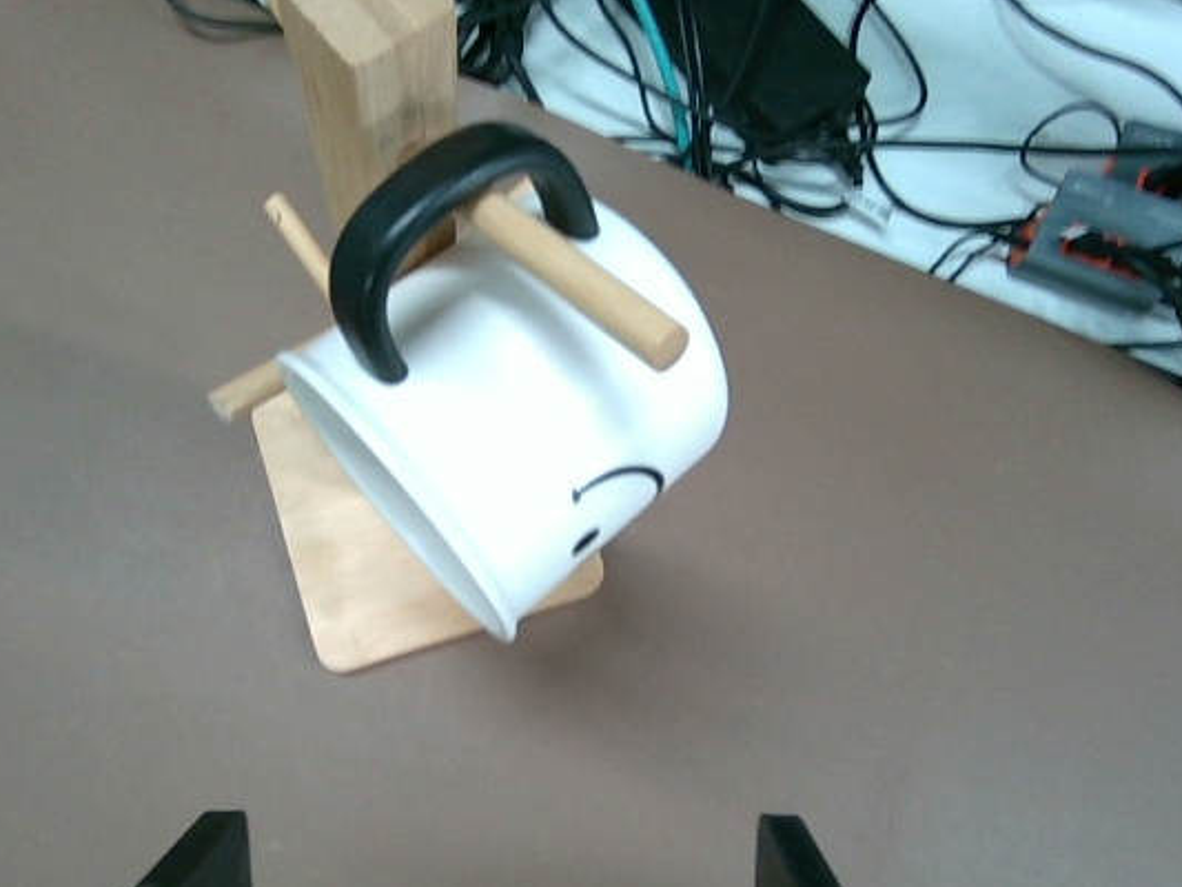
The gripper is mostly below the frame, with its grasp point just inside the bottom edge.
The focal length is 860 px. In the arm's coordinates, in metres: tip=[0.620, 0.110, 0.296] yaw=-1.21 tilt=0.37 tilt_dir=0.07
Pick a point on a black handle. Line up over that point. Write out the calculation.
Black handle: pixel (469, 160)
Going straight down, the gripper lands at: (479, 804)
Offset right in the image ≈ -0.008 m
Offset up in the image ≈ 0.134 m
Image right, in the arm's axes = (cos(yaw), sin(yaw)) = (cos(-1.21), sin(-1.21)) = (0.353, -0.936)
Image up, in the arm's axes = (-sin(yaw), cos(yaw)) = (0.936, 0.353)
Move = offset right × image right + offset up × image up = -0.008 × (0.353, -0.936) + 0.134 × (0.936, 0.353) = (0.123, 0.055) m
New position = tip + move = (0.620, 0.110) + (0.123, 0.055) = (0.743, 0.165) m
Distance to move = √(0.123² + 0.055²) = 0.135 m
Already lined up (within 0.02 m)? 0.135 ≥ 0.02, so no
